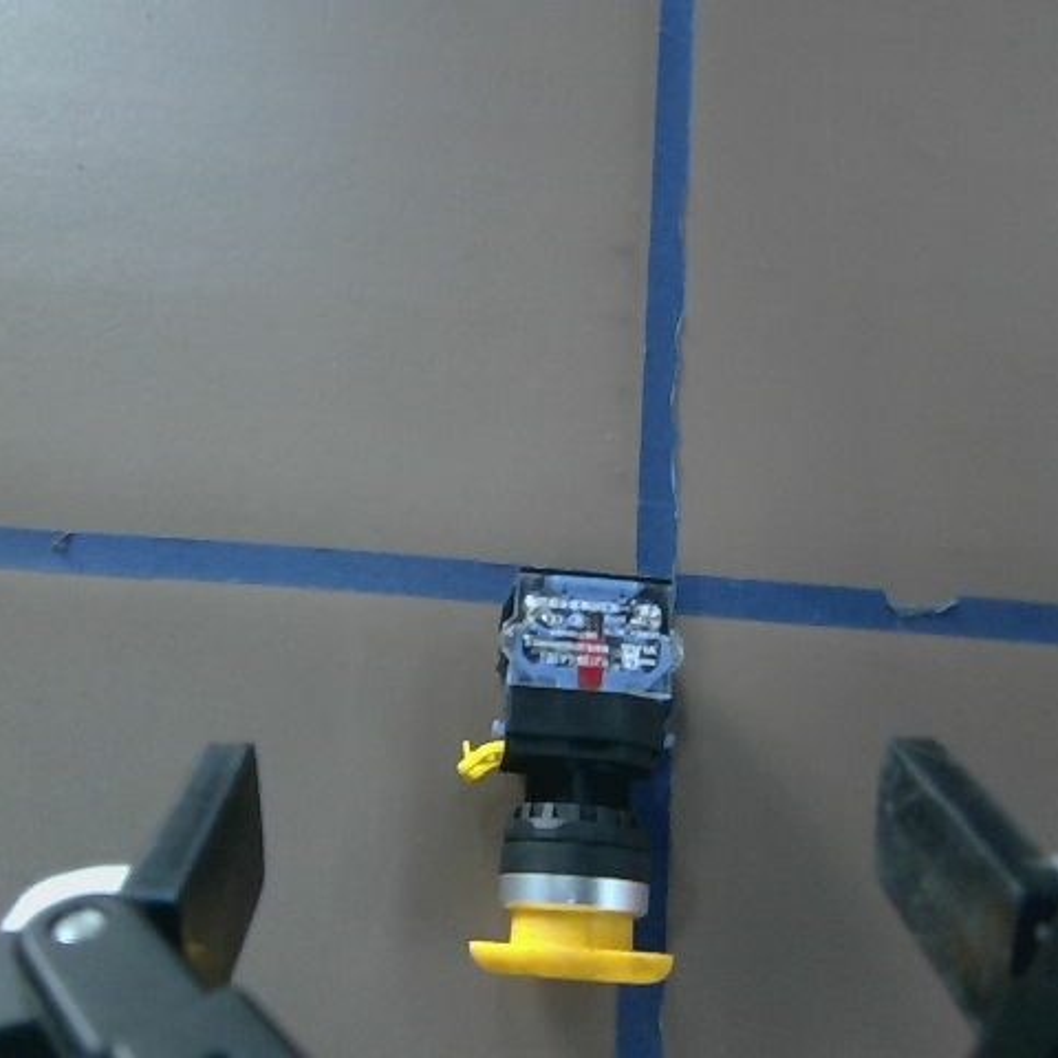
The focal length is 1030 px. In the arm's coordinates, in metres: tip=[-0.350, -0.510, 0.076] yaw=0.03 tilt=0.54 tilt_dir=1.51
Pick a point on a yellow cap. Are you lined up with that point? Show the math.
Yellow cap: at (554, 942)
Going straight down, the gripper lands at: (546, 796)
Gap right in the image ≈ 0.000 m
Gap up in the image ≈ -0.026 m
Image right, in the arm's axes = (cos(yaw), sin(yaw)) = (cos(0.03), sin(0.03)) = (1.000, 0.030)
Image up, in the arm's axes = (-sin(yaw), cos(yaw)) = (-0.030, 1.000)
Move = gap right × image right + gap up × image up = 0.000 × (1.000, 0.030) + (-0.026) × (-0.030, 1.000) = (0.001, -0.026) m
Goal = tip + move = (-0.350, -0.510) + (0.001, -0.026) = (-0.349, -0.536) m
Distance to move = √(0.001² + (-0.026)²) = 0.026 m
Lined up (within 0.02 m)? 0.026 ≥ 0.02, so no
